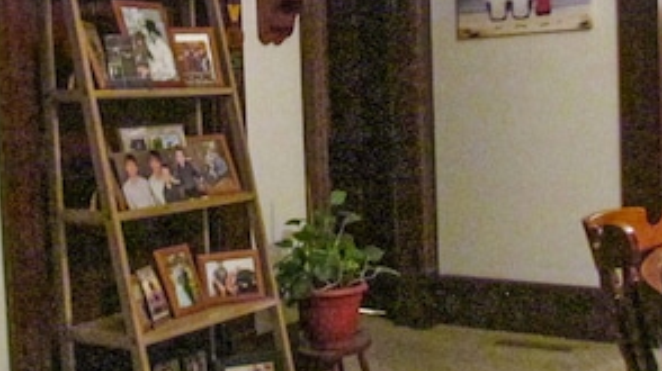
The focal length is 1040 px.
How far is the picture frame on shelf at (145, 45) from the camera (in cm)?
314.6
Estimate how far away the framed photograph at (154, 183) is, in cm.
308.0
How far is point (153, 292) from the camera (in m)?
3.027
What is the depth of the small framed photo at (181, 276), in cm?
311.1
